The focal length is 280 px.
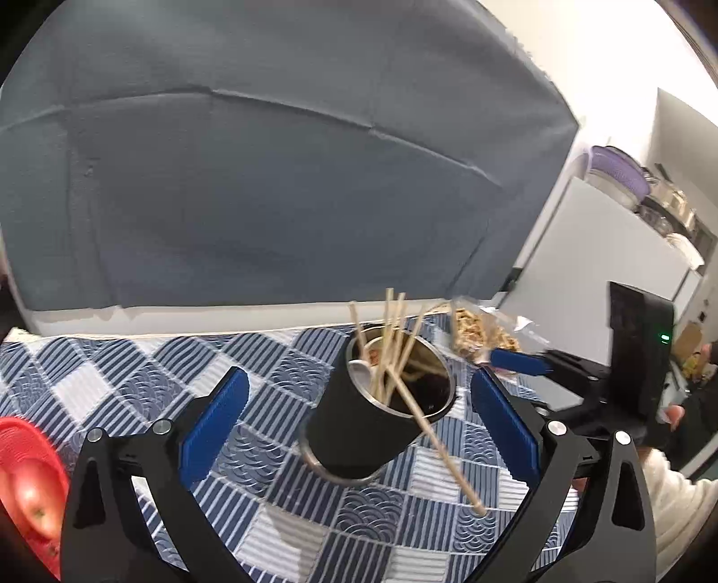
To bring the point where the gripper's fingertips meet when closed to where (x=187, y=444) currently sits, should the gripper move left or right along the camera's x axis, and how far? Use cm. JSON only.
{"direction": "left", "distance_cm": 4.9}

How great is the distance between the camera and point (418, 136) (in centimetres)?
35.6

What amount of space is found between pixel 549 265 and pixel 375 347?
73.2cm

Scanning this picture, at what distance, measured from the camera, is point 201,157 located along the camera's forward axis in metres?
0.256

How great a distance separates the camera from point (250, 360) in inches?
14.10

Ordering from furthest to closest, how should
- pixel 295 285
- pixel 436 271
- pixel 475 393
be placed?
pixel 436 271
pixel 295 285
pixel 475 393

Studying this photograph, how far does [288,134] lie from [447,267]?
437 millimetres

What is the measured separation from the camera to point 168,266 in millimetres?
321

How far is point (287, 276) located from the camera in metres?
0.428

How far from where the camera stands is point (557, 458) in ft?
0.159

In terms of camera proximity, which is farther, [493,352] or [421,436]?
[421,436]

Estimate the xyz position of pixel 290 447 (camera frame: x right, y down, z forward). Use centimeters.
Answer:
(-7.8, 18.0, 27.7)

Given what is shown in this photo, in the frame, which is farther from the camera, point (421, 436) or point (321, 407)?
point (421, 436)

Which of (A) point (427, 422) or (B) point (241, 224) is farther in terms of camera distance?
(B) point (241, 224)

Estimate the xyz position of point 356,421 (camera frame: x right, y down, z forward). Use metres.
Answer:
(-0.001, 0.100, 0.196)

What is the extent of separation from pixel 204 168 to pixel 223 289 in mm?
188

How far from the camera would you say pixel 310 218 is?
377 mm

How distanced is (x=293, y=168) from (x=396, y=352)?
0.825 feet

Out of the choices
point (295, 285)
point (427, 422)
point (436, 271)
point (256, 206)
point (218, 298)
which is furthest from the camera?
point (436, 271)

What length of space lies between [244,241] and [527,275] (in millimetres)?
812

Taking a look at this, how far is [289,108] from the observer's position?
0.869 feet

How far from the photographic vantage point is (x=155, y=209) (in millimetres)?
266

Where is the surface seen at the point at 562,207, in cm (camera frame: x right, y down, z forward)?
(62.1, -25.6, 64.0)

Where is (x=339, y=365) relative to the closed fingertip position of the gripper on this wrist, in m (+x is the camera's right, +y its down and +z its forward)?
(-0.014, 0.023, 0.082)

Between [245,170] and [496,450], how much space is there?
0.542 meters

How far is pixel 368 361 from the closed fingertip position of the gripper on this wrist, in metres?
0.118

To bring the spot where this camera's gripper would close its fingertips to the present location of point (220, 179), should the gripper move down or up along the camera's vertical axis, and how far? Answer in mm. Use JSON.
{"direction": "up", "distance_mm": 170}
